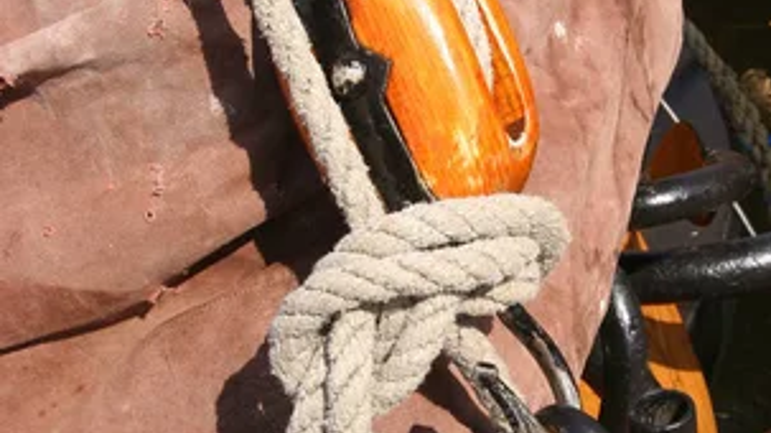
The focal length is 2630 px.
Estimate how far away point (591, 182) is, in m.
1.877
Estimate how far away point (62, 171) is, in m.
1.671
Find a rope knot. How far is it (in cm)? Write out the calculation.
Location: (413, 289)
Endpoints: (273, 368), (555, 212)
Size in pixels = √((555 - 273)² + (368 - 212)²) = 322 px
Real size ≈ 19.6 cm
Distance from the camera = focal length · real size / size in pixels = 2630 · 19.6 / 322 = 160.1 cm
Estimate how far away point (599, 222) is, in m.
1.873
